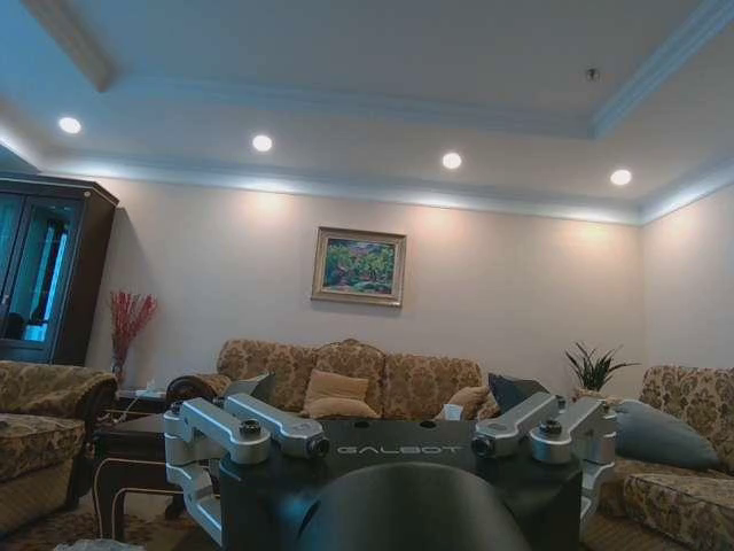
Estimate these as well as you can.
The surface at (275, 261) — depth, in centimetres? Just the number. 395
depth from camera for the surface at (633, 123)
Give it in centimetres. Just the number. 303
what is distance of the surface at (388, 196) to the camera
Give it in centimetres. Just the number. 413
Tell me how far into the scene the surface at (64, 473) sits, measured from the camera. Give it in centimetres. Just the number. 209
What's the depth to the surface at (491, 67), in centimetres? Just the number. 277
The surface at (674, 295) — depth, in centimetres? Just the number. 370
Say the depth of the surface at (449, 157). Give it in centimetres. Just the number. 369
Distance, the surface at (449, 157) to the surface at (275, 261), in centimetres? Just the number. 172
